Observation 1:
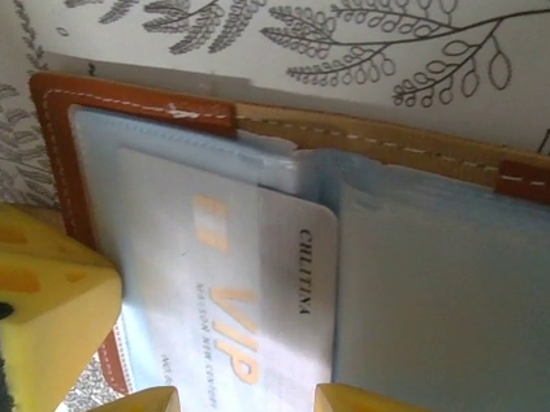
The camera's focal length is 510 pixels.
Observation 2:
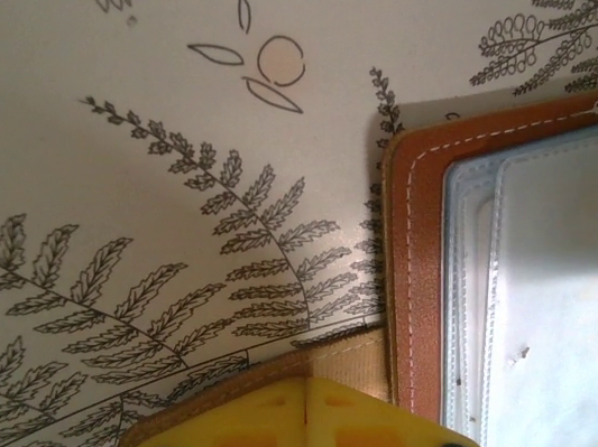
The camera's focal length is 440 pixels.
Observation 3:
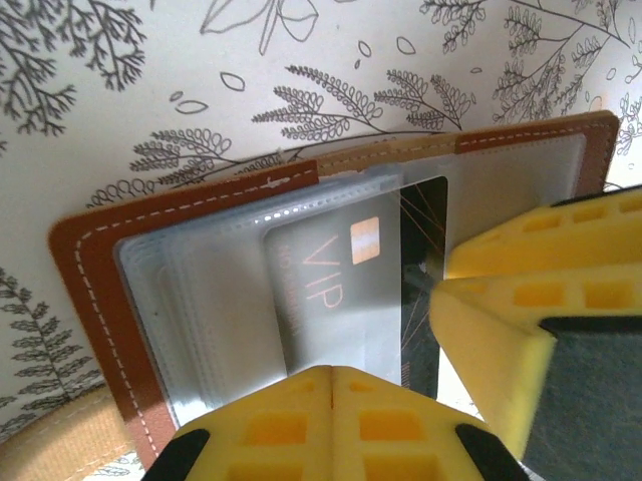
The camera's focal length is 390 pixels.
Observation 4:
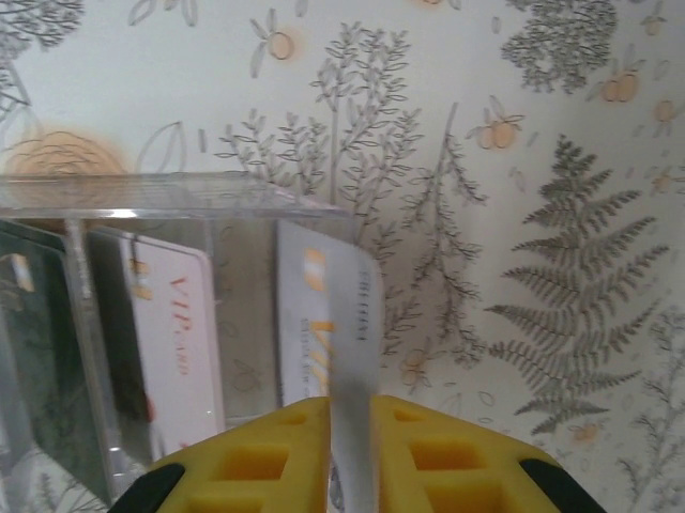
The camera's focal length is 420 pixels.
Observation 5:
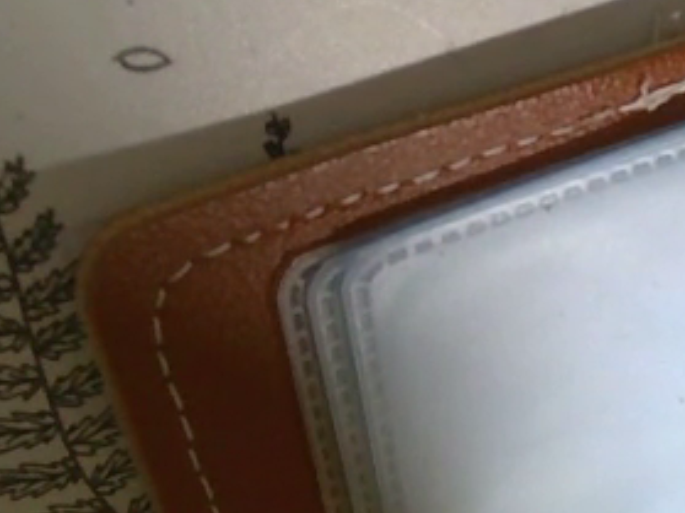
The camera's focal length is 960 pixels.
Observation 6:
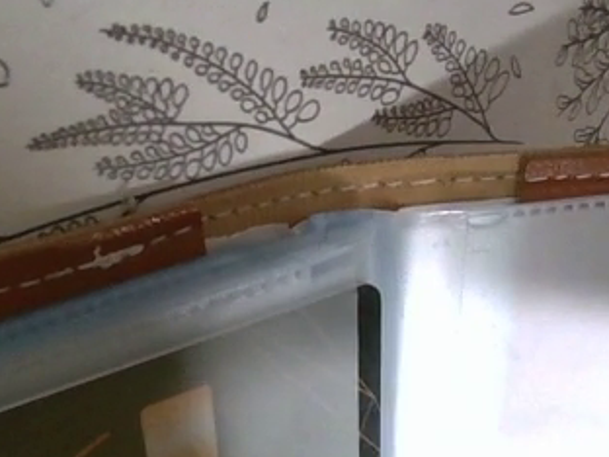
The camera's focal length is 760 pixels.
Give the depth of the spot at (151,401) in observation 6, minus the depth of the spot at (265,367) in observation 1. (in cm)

-3.0 centimeters

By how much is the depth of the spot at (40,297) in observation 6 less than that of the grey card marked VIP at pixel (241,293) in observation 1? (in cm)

2.9 centimeters

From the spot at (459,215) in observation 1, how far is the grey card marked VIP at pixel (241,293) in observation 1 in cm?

4.7 centimeters

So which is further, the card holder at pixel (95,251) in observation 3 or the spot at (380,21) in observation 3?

The spot at (380,21) in observation 3

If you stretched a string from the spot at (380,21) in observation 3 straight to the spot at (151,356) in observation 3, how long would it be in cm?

9.5 centimeters

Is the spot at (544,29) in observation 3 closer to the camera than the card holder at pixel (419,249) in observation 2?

No

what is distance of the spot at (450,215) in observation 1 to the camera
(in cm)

7.7 centimeters

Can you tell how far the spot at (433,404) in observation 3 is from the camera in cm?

7.1 centimeters

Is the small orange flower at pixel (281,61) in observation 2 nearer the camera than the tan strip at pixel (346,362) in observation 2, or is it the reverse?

The small orange flower

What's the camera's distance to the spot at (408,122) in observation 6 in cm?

10.7 centimeters

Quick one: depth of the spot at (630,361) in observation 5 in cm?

8.3 centimeters

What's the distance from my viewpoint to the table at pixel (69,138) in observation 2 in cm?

6.1 centimeters

